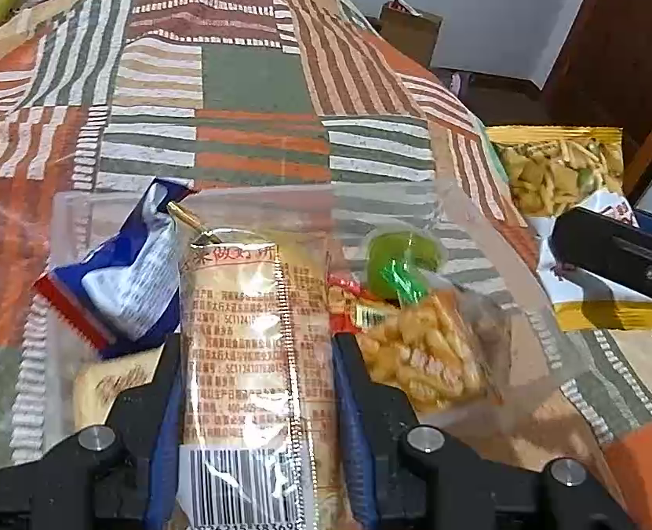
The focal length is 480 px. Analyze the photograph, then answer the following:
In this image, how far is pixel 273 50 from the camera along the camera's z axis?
0.488 meters

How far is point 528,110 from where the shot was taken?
211.8 cm

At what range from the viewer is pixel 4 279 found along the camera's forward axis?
0.835ft

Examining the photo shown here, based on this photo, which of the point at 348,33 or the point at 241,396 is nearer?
the point at 241,396

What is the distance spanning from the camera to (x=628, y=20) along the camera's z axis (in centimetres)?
160.0

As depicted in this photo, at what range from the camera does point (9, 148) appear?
0.321 m

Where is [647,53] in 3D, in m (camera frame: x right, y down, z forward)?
(1.395, -0.836, 1.558)

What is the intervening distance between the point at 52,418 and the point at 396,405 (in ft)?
0.650

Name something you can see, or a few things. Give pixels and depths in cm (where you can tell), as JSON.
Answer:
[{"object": "patchwork quilt", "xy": [232, 96], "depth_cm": 43.4}, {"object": "blue packet", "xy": [130, 289], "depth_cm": 18.2}, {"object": "orange biscuit packet", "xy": [256, 411], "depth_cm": 9.6}, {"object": "clear plastic bin", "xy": [507, 269]}]

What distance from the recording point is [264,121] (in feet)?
1.370

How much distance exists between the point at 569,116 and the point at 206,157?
2.188 meters

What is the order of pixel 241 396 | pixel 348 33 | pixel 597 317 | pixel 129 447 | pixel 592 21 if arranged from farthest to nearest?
pixel 592 21 → pixel 348 33 → pixel 597 317 → pixel 241 396 → pixel 129 447

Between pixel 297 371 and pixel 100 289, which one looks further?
pixel 100 289

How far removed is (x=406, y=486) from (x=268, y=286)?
0.056 meters

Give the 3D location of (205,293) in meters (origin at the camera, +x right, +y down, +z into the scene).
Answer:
(-0.028, 0.007, 0.108)

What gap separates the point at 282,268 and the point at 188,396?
0.038m

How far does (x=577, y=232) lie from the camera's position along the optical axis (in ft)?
0.458

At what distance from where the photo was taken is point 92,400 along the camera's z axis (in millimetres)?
164
